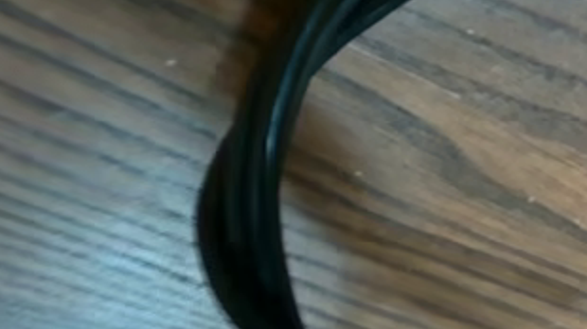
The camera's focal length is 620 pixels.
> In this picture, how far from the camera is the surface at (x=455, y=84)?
10.5 cm.
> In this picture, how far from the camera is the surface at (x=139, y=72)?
10.3 cm.
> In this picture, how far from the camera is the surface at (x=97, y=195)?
11.3 cm.
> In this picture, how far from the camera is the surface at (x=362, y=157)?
11.1 cm.
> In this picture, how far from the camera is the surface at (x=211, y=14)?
9.8 cm.
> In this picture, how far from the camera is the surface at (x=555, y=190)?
11.6 cm.
